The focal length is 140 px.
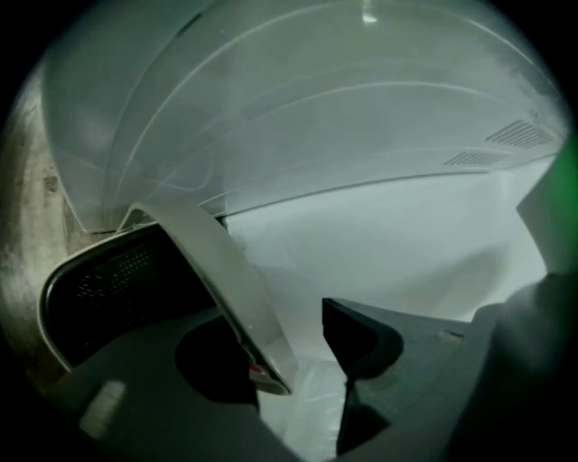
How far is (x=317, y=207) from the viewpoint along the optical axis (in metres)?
0.251

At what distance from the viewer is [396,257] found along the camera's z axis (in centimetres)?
22.1

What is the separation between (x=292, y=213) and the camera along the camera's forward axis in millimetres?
268

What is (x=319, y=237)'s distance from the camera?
260 millimetres

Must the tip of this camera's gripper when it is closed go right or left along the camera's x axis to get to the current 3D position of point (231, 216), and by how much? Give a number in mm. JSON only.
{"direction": "left", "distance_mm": 152}

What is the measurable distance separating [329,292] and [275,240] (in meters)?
0.161

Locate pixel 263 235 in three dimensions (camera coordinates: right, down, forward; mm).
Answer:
(-60, 8, 296)

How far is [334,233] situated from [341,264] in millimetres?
65

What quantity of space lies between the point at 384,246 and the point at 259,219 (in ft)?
0.846

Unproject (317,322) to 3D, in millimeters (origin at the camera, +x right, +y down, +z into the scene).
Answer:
(65, 224, 293)

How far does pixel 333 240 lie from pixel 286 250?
0.324 ft

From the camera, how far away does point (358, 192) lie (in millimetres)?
223

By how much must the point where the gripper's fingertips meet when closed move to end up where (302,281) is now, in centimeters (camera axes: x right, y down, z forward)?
(1.7, 5.8, 17.7)

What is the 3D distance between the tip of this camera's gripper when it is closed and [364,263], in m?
0.189

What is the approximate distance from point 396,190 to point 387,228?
71 millimetres

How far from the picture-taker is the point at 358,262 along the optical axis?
0.245 metres

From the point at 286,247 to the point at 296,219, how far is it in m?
0.063

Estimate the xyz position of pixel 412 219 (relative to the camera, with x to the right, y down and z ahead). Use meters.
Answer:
(0.223, -0.021, 0.201)

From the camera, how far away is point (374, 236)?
22.8 centimetres

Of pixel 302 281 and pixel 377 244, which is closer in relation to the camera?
pixel 377 244

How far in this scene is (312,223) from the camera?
259 millimetres

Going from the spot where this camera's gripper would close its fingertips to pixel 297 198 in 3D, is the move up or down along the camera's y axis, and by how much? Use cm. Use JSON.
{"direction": "up", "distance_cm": 11.8}

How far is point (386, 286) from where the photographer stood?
9.20 inches

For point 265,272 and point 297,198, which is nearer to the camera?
point 297,198

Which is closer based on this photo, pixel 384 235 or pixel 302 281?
pixel 384 235
